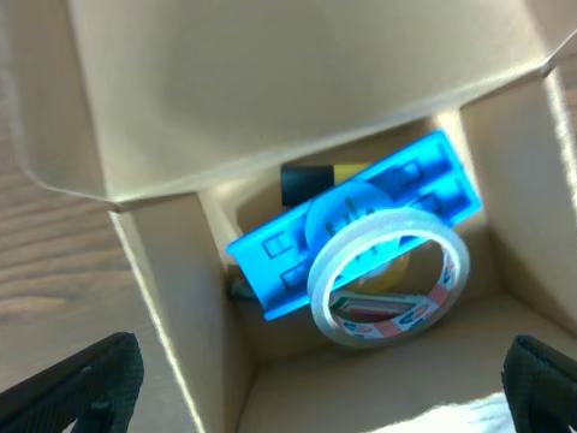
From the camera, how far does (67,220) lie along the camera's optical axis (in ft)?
0.906

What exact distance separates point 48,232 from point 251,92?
19.8cm

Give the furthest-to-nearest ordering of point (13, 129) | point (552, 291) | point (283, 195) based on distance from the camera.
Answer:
point (13, 129), point (283, 195), point (552, 291)

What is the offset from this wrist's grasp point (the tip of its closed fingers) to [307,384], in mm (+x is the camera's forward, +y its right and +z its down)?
(131, 4, 63)

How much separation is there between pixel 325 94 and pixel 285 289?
0.125m

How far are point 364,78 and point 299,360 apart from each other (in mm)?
186

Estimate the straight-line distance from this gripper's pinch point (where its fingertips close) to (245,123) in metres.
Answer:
0.102

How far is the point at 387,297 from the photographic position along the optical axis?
250mm

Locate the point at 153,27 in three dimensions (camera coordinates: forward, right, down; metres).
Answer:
(0.173, -0.058, -0.082)

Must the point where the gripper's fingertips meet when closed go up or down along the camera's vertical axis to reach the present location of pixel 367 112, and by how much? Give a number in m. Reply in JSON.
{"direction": "up", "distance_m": 0.076}

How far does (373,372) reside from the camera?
213 millimetres

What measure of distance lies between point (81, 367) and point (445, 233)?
17.2cm

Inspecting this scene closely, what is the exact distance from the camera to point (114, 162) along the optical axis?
6.68 inches

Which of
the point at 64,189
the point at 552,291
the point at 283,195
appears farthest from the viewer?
the point at 283,195

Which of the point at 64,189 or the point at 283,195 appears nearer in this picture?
the point at 64,189

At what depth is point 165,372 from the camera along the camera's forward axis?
0.938 ft

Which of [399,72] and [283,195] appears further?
[283,195]

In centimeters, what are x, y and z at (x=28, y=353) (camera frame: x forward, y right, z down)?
(29.1, -18.5, 9.7)

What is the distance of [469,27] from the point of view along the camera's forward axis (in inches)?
5.88

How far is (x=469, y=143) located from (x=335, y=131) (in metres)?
0.129

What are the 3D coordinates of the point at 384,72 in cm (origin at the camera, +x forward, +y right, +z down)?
(15.5, 3.9, -5.8)

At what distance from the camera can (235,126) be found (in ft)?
0.537

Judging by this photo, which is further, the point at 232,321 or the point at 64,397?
the point at 232,321

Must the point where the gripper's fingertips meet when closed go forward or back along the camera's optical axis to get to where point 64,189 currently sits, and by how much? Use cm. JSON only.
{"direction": "forward", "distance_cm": 5.4}

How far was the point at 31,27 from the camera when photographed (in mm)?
159

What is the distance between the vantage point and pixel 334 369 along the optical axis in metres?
0.231

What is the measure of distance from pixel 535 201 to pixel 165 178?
17.3 centimetres
